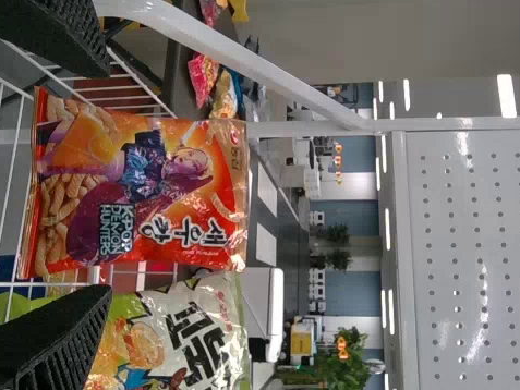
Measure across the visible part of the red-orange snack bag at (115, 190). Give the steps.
Real size ~ 20.7 cm
Edges: (30, 182), (246, 203)
Size in the image = sqrt((246 - 30)**2 + (203 - 182)**2) = 217 px
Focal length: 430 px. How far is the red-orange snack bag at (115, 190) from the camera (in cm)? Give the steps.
Depth = focal length * real size / size in the image = 430 * 20.7 / 217 = 41.0 cm
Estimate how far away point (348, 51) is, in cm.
229.4
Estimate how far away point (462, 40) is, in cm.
212.9
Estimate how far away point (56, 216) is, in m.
0.388
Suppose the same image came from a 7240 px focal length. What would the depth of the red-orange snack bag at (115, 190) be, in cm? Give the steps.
Depth = focal length * real size / size in the image = 7240 * 20.7 / 217 = 690.6 cm
